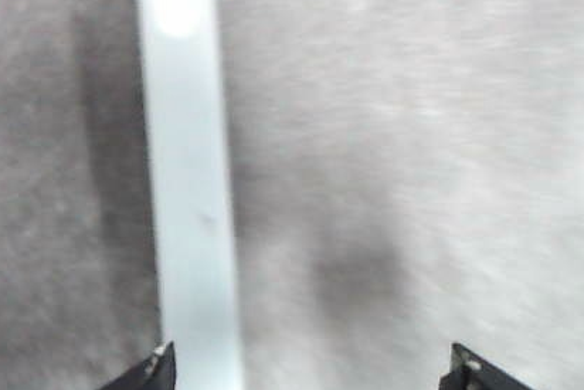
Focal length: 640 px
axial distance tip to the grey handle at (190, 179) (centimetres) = 4.8
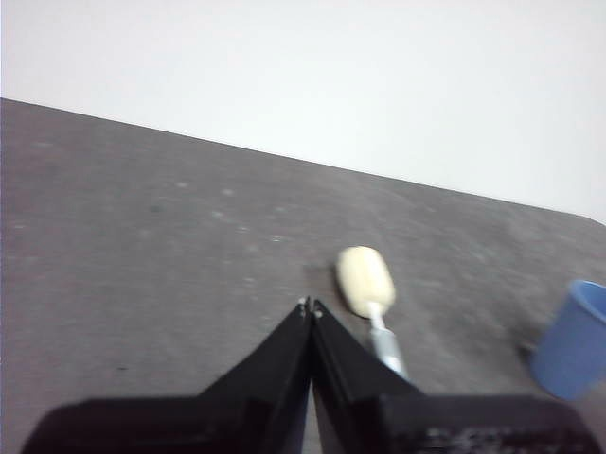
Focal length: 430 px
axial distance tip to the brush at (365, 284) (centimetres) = 28.4
